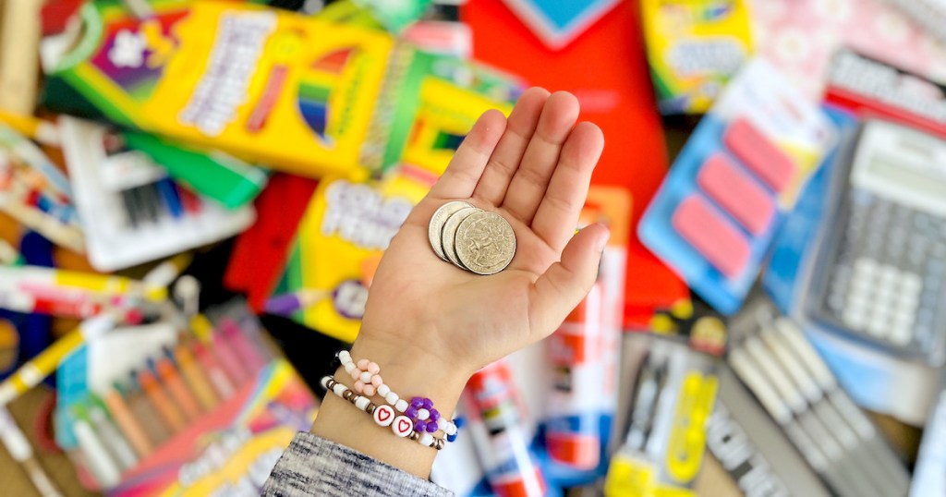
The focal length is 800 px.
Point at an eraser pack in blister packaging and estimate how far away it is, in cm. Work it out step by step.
Position in the image: (735, 185)
Endpoints: (687, 283), (784, 84)
Span in pixels = sqrt((784 - 687)^2 + (283 - 84)^2) = 221 px
Real span: about 13.9 cm
Distance = focal length * real span / span in pixels = 800 * 13.9 / 221 = 50.3 cm
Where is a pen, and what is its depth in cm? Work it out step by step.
Position in the image: (841, 400)
Endpoints: (777, 319), (907, 486)
Span in pixels = sqrt((907 - 777)^2 + (486 - 319)^2) = 212 px
Real span: about 12.5 cm
Distance = focal length * real span / span in pixels = 800 * 12.5 / 212 = 47.2 cm
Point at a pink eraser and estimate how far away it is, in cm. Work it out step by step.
Position in the image: (711, 236)
Endpoints: (680, 202), (744, 269)
Span in pixels = sqrt((744 - 680)^2 + (269 - 202)^2) = 93 px
Real span: about 5.6 cm
Distance = focal length * real span / span in pixels = 800 * 5.6 / 93 = 48.2 cm
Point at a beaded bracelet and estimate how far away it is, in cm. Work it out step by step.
Position in the image: (383, 415)
Endpoints: (321, 380), (442, 448)
Span in pixels = sqrt((442 - 321)^2 + (448 - 380)^2) = 139 px
Real span: about 5.8 cm
Distance = focal length * real span / span in pixels = 800 * 5.8 / 139 = 33.4 cm
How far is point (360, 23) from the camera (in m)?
0.516
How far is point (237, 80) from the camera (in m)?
0.483
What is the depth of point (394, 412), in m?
0.332
